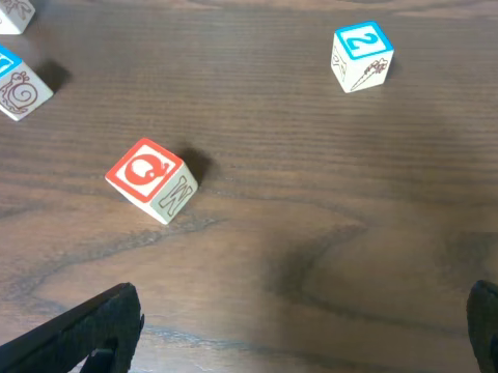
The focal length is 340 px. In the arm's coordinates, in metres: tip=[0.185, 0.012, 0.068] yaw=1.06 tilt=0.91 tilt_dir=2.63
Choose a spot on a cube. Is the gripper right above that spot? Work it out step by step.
Cube: at (5, 81)
Going straight down, the gripper lands at: (299, 331)
Gap right in the picture ≈ -0.180 m
Gap up in the picture ≈ 0.137 m
Picture right, in the arm's axes = (cos(yaw), sin(yaw)) = (cos(1.06), sin(1.06)) = (0.489, 0.872)
Picture up, in the arm's axes = (-sin(yaw), cos(yaw)) = (-0.872, 0.489)
Move = gap right × picture right + gap up × picture up = -0.180 × (0.489, 0.872) + 0.137 × (-0.872, 0.489) = (-0.207, -0.090) m
Goal = tip + move = (0.185, 0.012) + (-0.207, -0.090) = (-0.022, -0.078) m
Length of the move = √((-0.207)² + (-0.090)²) = 0.226 m
Lined up (within 0.02 m)? 0.226 ≥ 0.02, so no
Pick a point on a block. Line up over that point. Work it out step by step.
Block: at (150, 176)
Going straight down, the gripper lands at: (299, 331)
Gap right in the picture ≈ -0.076 m
Gap up in the picture ≈ 0.070 m
Picture right, in the arm's axes = (cos(yaw), sin(yaw)) = (cos(1.06), sin(1.06)) = (0.489, 0.872)
Picture up, in the arm's axes = (-sin(yaw), cos(yaw)) = (-0.872, 0.489)
Move = gap right × picture right + gap up × picture up = -0.076 × (0.489, 0.872) + 0.070 × (-0.872, 0.489) = (-0.098, -0.032) m
Goal = tip + move = (0.185, 0.012) + (-0.098, -0.032) = (0.087, -0.020) m
Length of the move = √((-0.098)² + (-0.032)²) = 0.103 m
Already lined up (within 0.02 m)? 0.103 ≥ 0.02, so no
